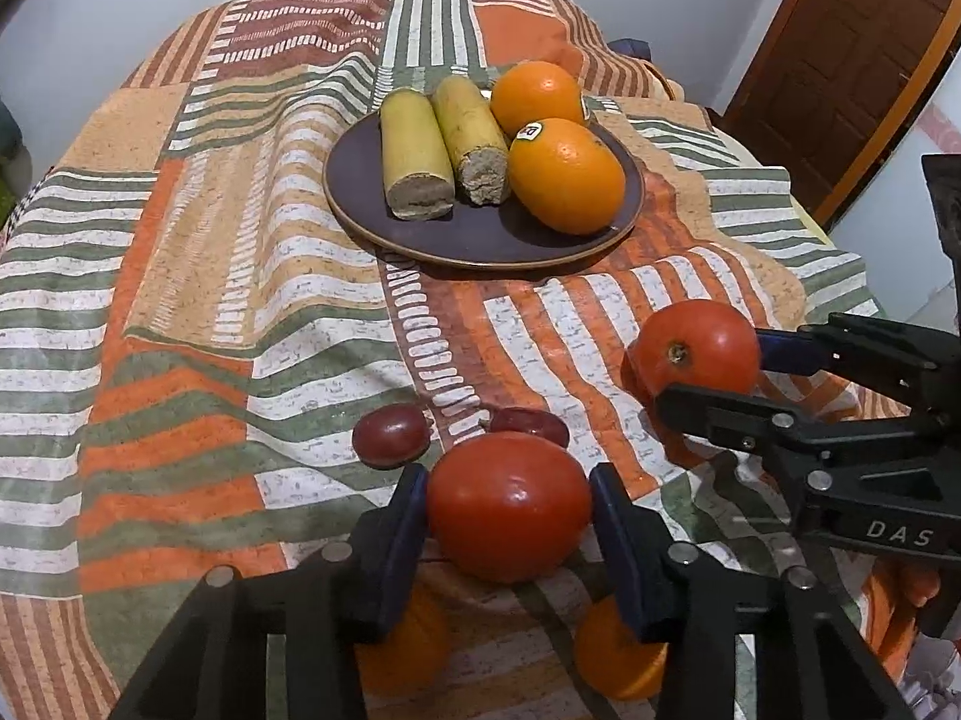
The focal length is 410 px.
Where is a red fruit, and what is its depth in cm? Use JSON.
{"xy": [505, 497], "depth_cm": 9.9}
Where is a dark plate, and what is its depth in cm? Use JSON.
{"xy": [476, 237], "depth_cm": 19.7}
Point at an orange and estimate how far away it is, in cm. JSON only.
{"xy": [565, 173], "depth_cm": 17.4}
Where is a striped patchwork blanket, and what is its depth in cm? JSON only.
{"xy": [184, 343], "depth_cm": 14.4}
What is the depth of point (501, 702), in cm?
9.2
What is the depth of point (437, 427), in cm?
14.6
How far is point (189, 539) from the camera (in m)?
0.10
